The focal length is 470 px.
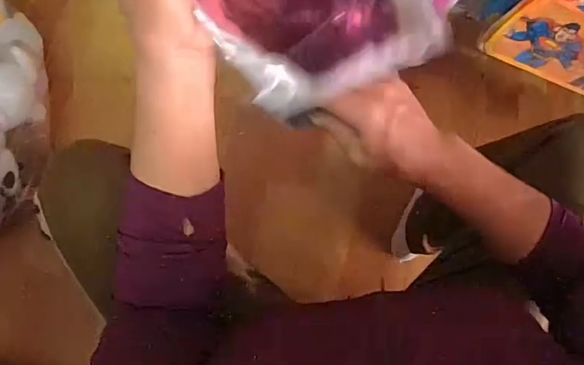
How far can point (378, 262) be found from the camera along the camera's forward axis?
0.832 meters

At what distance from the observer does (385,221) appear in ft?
2.661

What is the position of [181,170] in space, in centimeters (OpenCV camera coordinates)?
(-7.4, -0.8, 30.9)

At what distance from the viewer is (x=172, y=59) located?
0.892ft

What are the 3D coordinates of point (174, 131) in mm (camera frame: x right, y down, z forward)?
(-77, -33, 297)

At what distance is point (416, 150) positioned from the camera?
35.4 centimetres

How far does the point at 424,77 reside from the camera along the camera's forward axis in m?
0.858

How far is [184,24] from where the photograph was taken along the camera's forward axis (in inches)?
10.44

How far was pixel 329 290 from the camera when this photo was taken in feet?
2.816

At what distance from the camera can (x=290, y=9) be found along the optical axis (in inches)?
10.37

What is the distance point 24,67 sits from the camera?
681mm

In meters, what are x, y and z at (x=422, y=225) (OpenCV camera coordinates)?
(0.213, 0.074, 0.742)
